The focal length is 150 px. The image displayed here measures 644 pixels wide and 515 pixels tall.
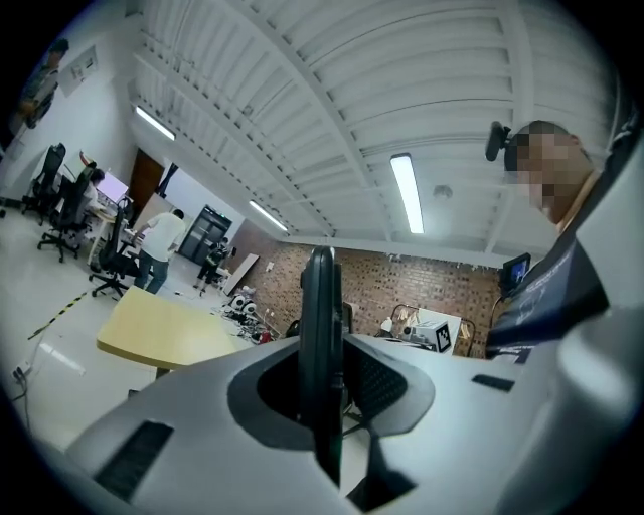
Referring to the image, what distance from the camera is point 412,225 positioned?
1.85m

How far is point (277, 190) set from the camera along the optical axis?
3148 millimetres

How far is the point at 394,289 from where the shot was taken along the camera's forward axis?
7.780ft

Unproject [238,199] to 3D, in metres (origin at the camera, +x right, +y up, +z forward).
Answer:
(-2.404, 1.662, 3.751)

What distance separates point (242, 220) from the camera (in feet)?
27.00

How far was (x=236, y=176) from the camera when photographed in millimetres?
3109

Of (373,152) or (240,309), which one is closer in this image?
(373,152)

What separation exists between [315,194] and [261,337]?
2.69m

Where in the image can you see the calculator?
(320, 331)

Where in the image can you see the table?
[162,333]

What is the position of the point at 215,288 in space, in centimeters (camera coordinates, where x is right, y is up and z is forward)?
(-374.4, -99.3, 451.1)

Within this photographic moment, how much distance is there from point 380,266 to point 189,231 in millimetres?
9119

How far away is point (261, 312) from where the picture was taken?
3890mm

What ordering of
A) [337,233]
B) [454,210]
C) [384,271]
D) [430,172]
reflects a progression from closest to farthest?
1. [430,172]
2. [454,210]
3. [384,271]
4. [337,233]

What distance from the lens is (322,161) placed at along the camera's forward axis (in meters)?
2.00

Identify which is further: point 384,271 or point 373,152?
point 384,271

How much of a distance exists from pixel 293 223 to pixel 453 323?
4.32m

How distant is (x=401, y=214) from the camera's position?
2.34 metres

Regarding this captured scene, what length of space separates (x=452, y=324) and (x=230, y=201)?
17.248 feet
